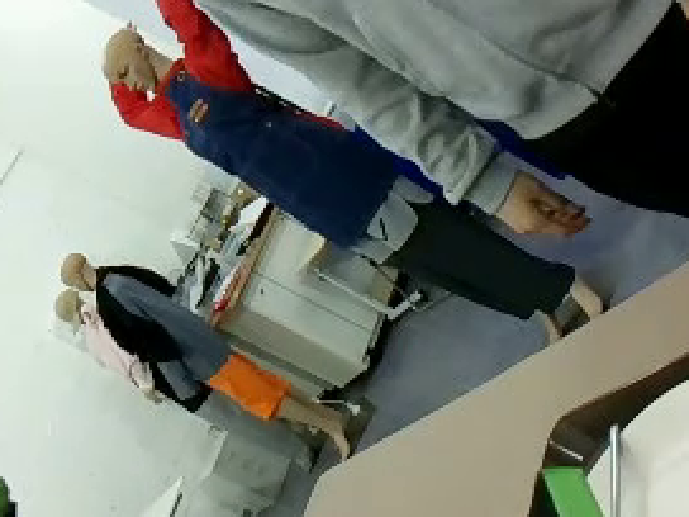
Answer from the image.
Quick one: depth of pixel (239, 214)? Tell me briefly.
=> 4.97 metres, roughly.
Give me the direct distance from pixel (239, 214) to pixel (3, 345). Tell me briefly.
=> About 1.54 metres apart.
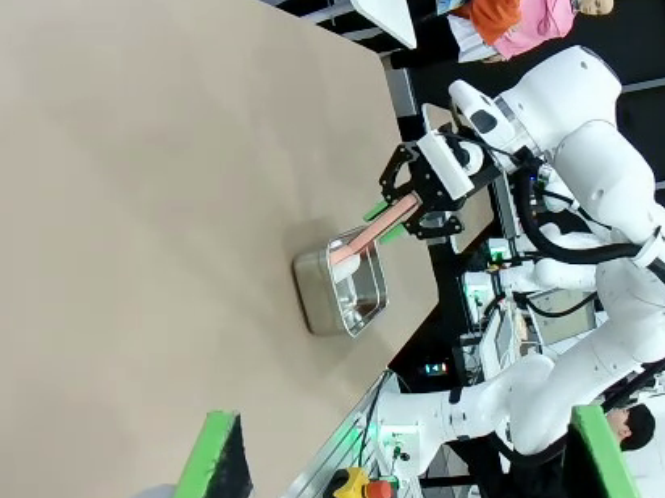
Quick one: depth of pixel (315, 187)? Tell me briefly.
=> 0.84 metres, roughly.
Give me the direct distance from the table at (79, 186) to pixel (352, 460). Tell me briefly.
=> About 0.83 metres apart.
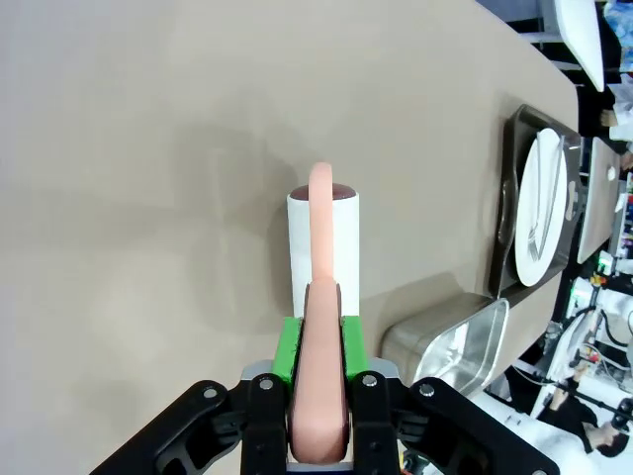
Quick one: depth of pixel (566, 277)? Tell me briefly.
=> 1.49 metres, roughly.
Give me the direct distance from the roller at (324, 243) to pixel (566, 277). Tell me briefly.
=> About 1.82 metres apart.
